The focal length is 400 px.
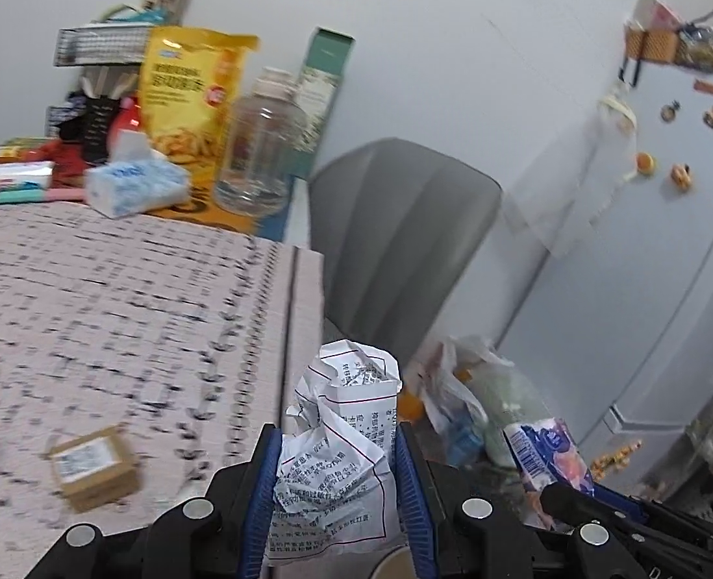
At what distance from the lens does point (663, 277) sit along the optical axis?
2.278 feet

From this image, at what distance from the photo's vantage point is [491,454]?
89.5cm

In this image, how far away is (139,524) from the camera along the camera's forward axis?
0.542 ft

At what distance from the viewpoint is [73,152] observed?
2.158ft

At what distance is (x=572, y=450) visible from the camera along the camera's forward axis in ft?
0.65

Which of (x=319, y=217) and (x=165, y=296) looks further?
(x=319, y=217)

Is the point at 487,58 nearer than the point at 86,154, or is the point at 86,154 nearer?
the point at 86,154

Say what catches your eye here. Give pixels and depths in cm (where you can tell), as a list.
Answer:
- blue-and-white soft tissue pack (137, 182): 46.2 cm
- pink patterned cloth (76, 308): 29.1 cm
- clear glass jar (261, 159)
- yellow snack bag (189, 94): 58.5 cm
- grey upholstered dining chair (400, 230): 85.1 cm

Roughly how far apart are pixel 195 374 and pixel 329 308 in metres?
0.69

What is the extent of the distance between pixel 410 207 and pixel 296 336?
0.56 metres

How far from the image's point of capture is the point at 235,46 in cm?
55.4

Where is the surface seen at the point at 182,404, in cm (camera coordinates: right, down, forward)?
(-12.1, 7.8, 25.1)

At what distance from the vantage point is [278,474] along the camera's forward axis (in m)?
0.10

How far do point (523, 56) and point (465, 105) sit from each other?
0.23 meters

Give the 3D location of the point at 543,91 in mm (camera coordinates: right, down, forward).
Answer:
(499, -541, 891)

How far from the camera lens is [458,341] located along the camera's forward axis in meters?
1.17

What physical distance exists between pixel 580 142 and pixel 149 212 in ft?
3.45

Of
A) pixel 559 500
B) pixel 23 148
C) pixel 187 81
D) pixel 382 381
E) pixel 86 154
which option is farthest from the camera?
pixel 86 154
